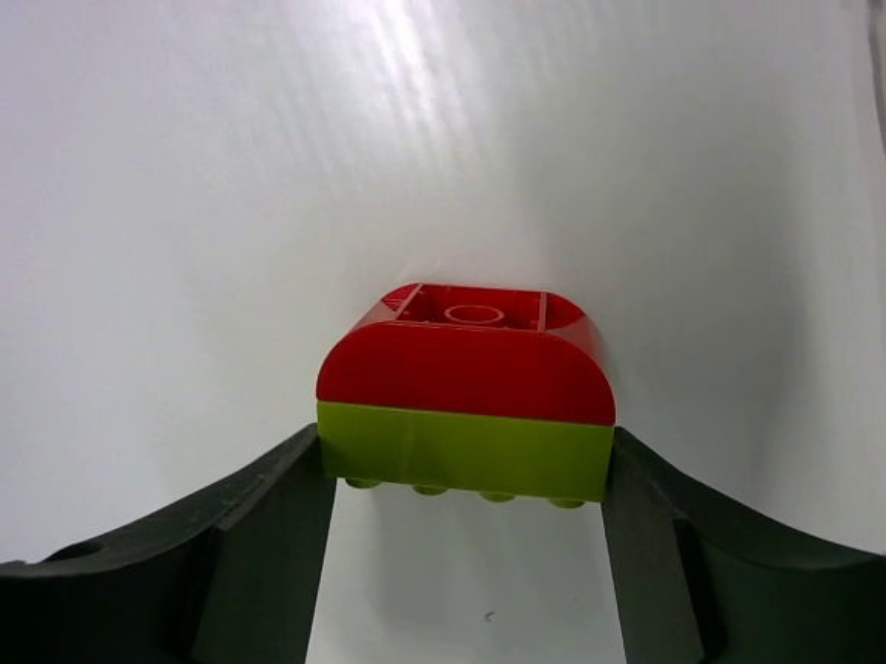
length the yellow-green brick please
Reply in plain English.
It's about 2.4 inches long.

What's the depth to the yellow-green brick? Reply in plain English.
I'd say 5.0 inches.

